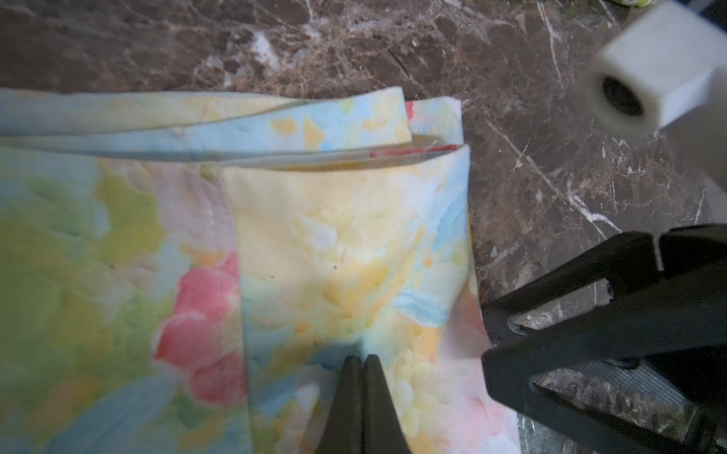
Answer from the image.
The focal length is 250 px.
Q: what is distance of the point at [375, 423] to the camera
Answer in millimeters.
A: around 64 millimeters
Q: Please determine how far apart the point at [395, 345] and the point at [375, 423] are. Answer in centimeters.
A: around 3.7 centimeters
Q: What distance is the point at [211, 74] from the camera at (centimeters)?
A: around 9.5 centimeters
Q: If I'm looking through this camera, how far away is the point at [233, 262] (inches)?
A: around 3.0 inches
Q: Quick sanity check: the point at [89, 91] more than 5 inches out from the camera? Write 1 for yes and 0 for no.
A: 0
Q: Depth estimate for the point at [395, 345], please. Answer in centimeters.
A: around 10.0 centimeters
